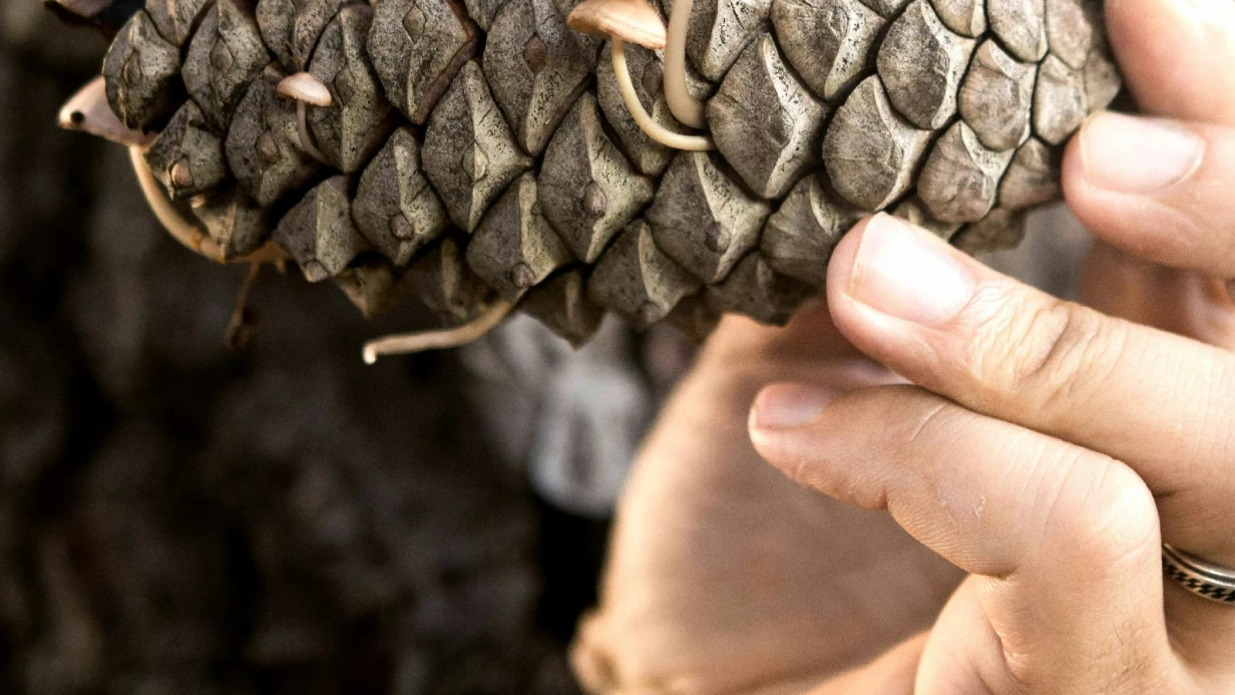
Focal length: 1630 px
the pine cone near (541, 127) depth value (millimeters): 170
